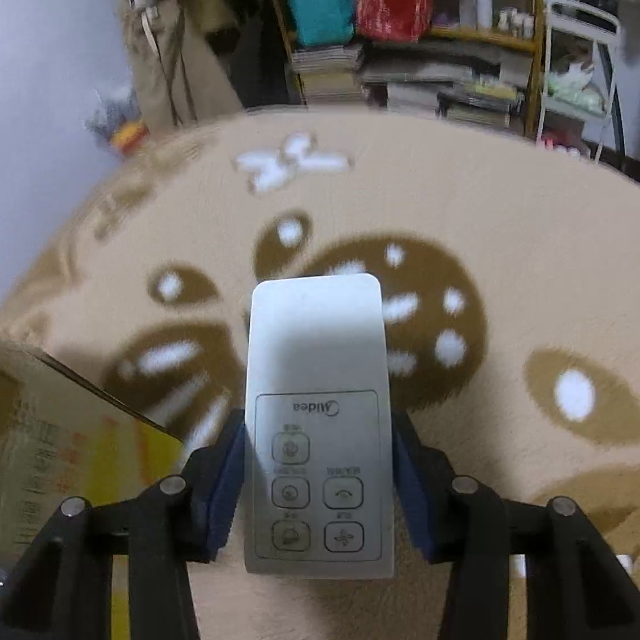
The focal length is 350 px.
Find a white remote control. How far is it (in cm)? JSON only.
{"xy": [317, 480], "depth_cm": 9.9}
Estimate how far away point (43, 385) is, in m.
0.08
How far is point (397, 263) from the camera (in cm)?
20.7
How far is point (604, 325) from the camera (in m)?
0.16
